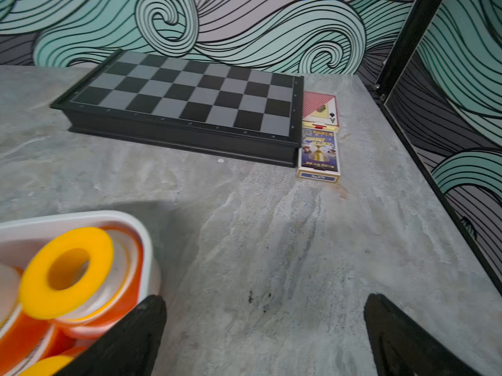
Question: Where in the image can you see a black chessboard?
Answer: 190,95

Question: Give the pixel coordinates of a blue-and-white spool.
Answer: not visible

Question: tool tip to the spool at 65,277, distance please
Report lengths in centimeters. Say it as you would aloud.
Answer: sixteen centimetres

